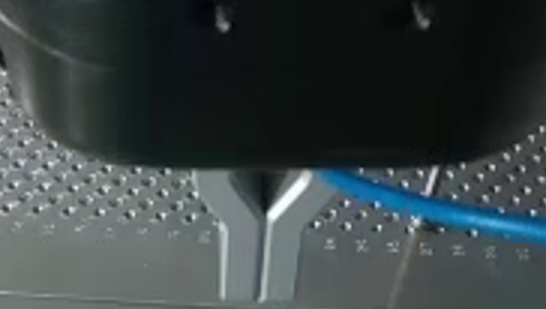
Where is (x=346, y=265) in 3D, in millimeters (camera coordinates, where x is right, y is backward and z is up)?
(46, -568, -69)

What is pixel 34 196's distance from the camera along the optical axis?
1.926ft

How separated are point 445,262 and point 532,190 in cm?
9.2

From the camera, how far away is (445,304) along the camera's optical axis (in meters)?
0.552

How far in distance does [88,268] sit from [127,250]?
2.8 cm

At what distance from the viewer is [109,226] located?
1.884ft

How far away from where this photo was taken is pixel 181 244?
568mm

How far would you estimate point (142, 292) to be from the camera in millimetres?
539

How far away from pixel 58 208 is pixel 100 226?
0.032 metres

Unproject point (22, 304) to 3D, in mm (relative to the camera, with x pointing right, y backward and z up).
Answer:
(-148, -525, -88)

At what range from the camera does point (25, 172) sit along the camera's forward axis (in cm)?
60.1

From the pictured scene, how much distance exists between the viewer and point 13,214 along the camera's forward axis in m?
0.574

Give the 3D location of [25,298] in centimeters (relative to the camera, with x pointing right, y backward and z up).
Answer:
(-14.7, -52.7, -8.5)

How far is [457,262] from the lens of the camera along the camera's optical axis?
0.577 m

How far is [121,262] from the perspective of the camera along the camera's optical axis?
55.4cm
